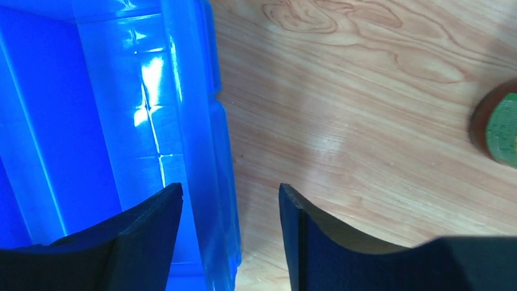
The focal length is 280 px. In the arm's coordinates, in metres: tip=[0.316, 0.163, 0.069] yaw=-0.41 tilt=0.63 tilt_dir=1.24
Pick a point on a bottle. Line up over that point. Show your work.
Bottle: at (493, 123)
Going straight down, the gripper lands at: (229, 190)
Gap right in the image ≈ 0.149 m
Gap up in the image ≈ 0.034 m
Image right, in the arm's axes = (cos(yaw), sin(yaw)) = (cos(-0.41), sin(-0.41)) = (0.917, -0.399)
Image up, in the arm's axes = (-sin(yaw), cos(yaw)) = (0.399, 0.917)
Move = gap right · image right + gap up · image up = 0.149 · (0.917, -0.399) + 0.034 · (0.399, 0.917) = (0.150, -0.028) m
Target = tip + move = (0.316, 0.163) + (0.150, -0.028) = (0.466, 0.135) m
Distance to move = √(0.150² + (-0.028)²) = 0.153 m
Lined up before moving (within 0.02 m)? 0.153 ≥ 0.02, so no
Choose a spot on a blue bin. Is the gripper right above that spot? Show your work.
Blue bin: at (97, 124)
Going straight down, the gripper lands at: (229, 190)
Gap right in the image ≈ -0.092 m
Gap up in the image ≈ 0.030 m
Image right, in the arm's axes = (cos(yaw), sin(yaw)) = (cos(-0.41), sin(-0.41)) = (0.917, -0.399)
Image up, in the arm's axes = (-sin(yaw), cos(yaw)) = (0.399, 0.917)
Move = gap right · image right + gap up · image up = -0.092 · (0.917, -0.399) + 0.030 · (0.399, 0.917) = (-0.072, 0.064) m
Target = tip + move = (0.316, 0.163) + (-0.072, 0.064) = (0.244, 0.227) m
Distance to move = √((-0.072)² + 0.064²) = 0.096 m
Lined up (within 0.02 m)? 0.096 ≥ 0.02, so no
